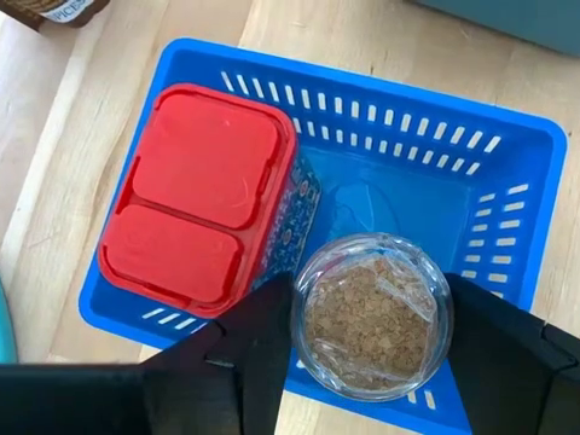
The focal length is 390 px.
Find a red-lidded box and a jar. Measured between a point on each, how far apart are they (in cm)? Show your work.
Red-lidded box: pixel (199, 233), depth: about 11.1 cm
Jar: pixel (371, 326), depth: about 9.1 cm
Gap across the image: about 5.1 cm
Depth gap = 11.1 - 9.1 = 2.0 cm
Straight-line distance = sqrt(gap across the image^2 + depth gap^2) = sqrt(5.1^2 + 2.0^2) = 5.5 cm
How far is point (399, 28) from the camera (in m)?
0.204
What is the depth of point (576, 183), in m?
0.187
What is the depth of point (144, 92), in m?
0.212
